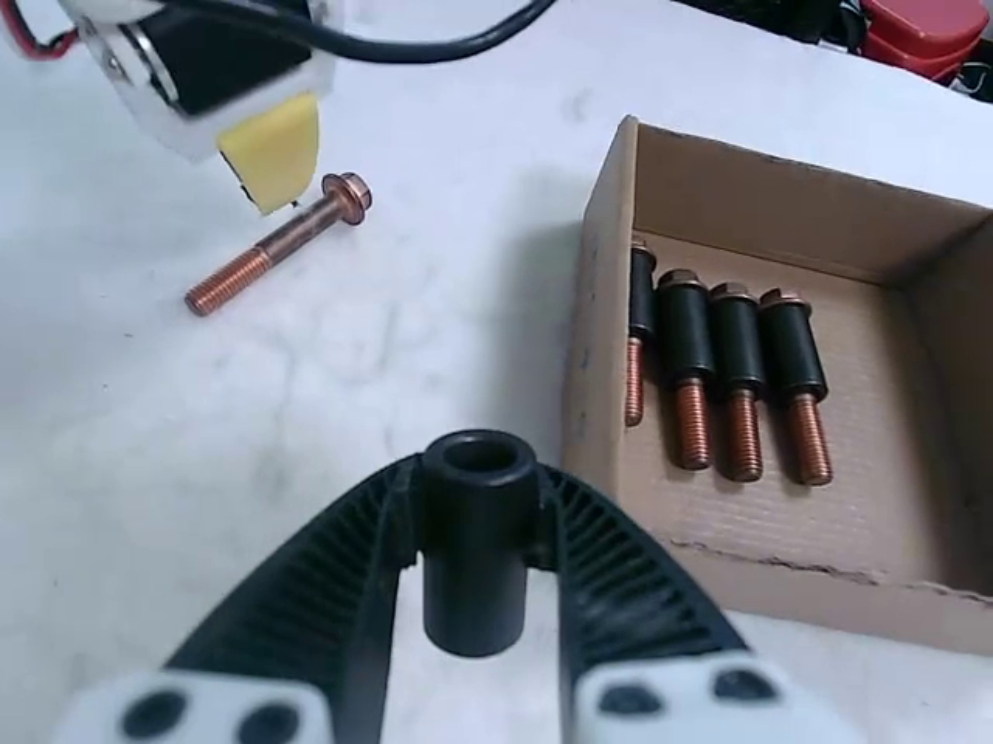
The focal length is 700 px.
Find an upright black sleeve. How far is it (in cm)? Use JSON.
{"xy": [477, 568], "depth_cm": 12.2}
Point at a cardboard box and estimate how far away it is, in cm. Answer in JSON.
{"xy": [598, 357], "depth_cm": 20.6}
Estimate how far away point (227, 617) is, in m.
0.088
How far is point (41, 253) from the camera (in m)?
0.234
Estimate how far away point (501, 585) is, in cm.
12.5
